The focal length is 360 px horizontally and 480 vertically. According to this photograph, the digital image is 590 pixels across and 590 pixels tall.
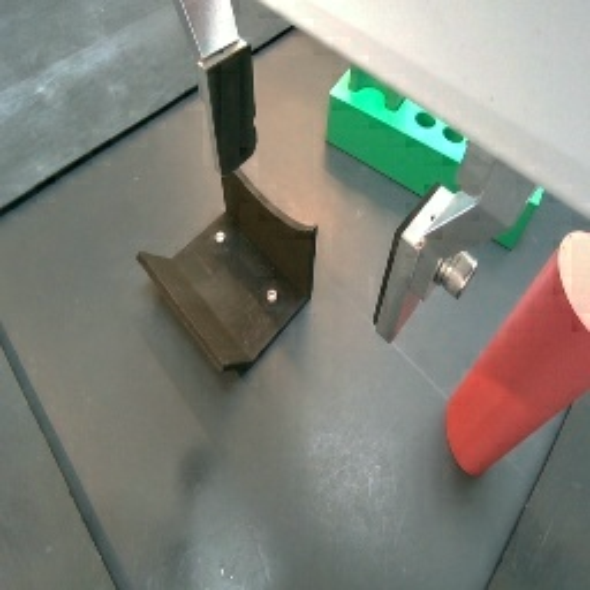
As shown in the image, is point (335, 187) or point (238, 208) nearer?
point (238, 208)

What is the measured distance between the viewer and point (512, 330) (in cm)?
20.7

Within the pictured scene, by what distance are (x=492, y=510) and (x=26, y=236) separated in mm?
474

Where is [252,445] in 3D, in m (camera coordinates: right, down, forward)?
(-0.028, 0.090, 0.285)

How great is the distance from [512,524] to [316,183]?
0.301 meters

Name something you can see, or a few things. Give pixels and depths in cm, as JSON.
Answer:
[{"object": "dark fixture", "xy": [233, 289], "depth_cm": 34.2}, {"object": "small green notched block", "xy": [404, 141], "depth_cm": 38.2}]

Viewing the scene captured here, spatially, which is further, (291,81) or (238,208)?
(291,81)

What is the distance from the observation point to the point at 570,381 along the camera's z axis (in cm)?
17.6

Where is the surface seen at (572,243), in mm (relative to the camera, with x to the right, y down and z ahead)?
(143, -20, 179)

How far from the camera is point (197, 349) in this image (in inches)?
12.63

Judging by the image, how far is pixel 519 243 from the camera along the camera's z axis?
1.240ft

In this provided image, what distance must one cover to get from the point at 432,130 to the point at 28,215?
1.446 ft

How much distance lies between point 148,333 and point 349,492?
7.94 inches

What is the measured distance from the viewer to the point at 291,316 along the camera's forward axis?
0.332 m

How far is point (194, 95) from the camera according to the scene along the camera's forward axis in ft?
1.591

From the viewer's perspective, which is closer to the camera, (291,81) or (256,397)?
(256,397)

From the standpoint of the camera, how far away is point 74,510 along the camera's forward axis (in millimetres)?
253

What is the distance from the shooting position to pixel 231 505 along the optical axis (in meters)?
0.265
